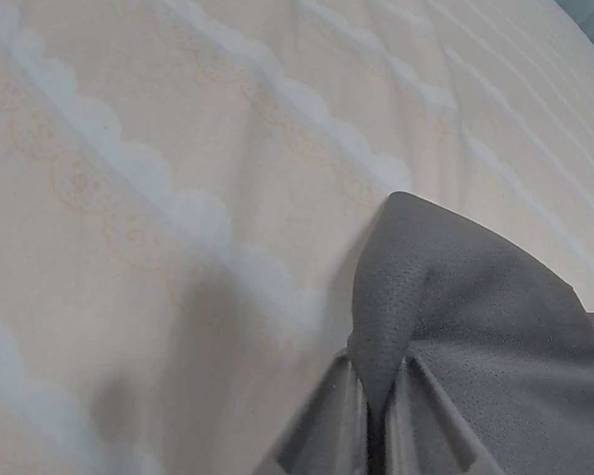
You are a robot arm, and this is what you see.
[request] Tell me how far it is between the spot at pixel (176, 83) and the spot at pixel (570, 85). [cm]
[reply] 50.6
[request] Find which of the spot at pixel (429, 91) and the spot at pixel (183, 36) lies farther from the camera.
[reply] spot at pixel (429, 91)
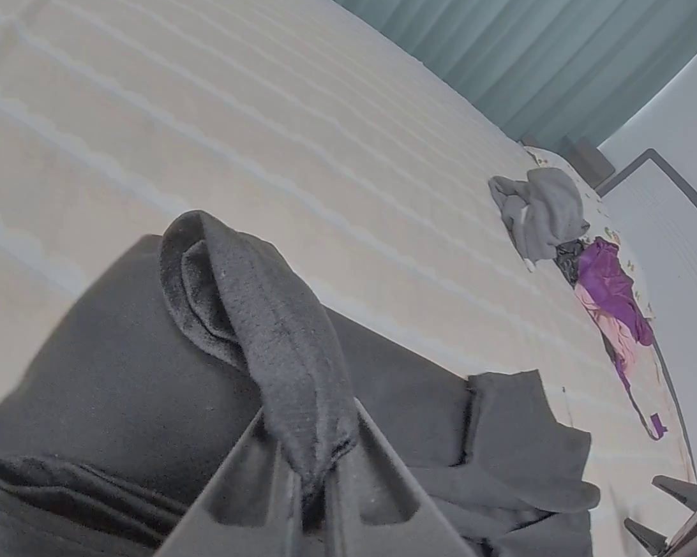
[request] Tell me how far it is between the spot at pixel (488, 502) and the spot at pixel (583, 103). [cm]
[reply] 186.2
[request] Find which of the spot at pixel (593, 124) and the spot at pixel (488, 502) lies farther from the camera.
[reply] spot at pixel (593, 124)
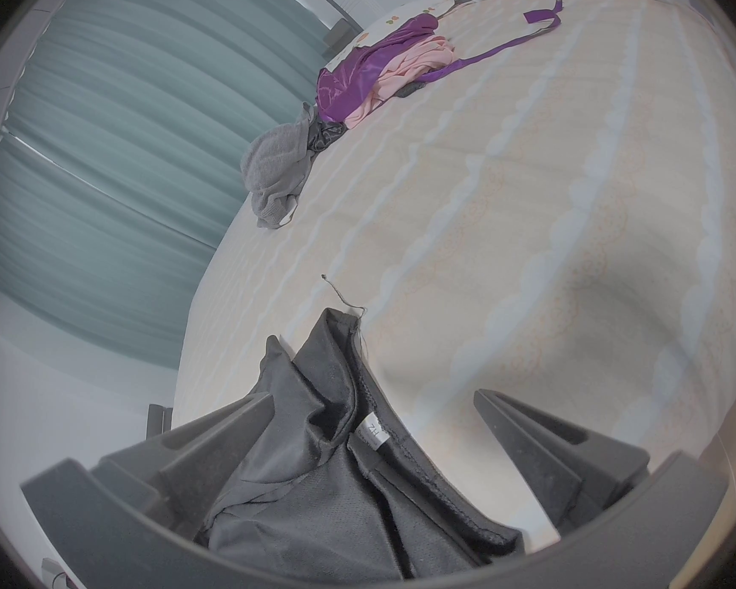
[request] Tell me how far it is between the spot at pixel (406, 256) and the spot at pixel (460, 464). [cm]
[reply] 13.2
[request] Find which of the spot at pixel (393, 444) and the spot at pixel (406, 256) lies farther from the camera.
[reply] spot at pixel (406, 256)
